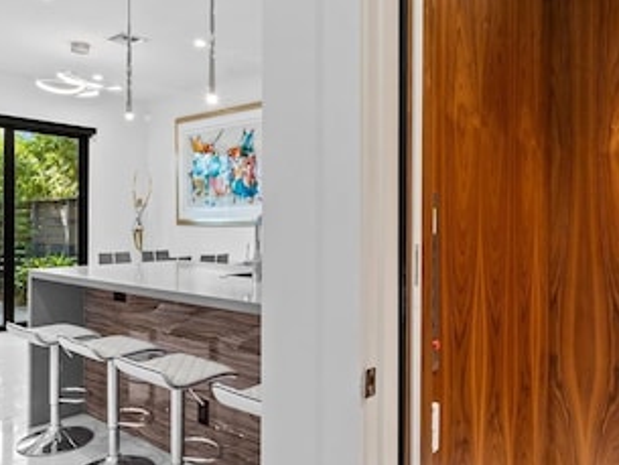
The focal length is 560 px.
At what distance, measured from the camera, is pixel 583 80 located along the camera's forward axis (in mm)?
2091

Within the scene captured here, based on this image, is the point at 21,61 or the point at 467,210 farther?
the point at 21,61

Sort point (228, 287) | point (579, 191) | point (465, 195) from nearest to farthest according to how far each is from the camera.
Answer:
point (465, 195), point (579, 191), point (228, 287)

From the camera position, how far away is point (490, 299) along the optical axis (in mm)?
1588

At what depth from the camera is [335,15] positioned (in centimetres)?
93

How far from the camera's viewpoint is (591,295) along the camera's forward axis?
210cm

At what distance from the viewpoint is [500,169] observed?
166cm

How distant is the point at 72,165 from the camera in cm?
665

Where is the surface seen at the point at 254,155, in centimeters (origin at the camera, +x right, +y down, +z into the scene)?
(-59, -83, 603)

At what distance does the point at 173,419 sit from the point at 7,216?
15.7 feet

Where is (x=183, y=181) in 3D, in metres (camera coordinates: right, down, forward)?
(-1.51, -0.61, 6.71)

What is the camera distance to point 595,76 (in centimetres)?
207

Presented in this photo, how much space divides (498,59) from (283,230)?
104 centimetres

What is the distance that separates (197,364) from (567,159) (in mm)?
1695

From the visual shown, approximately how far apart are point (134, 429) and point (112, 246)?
4278mm

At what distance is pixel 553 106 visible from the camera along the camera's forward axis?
216 centimetres

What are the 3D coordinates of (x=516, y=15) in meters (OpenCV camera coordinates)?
(0.68, -0.71, 1.82)

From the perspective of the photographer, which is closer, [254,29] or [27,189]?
[254,29]

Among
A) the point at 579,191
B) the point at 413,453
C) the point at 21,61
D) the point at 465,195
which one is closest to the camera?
the point at 413,453

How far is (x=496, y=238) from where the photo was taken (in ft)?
5.34

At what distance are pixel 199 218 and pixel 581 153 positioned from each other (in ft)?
16.4

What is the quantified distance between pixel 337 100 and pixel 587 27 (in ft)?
5.30

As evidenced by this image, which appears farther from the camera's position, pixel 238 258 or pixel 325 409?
pixel 238 258
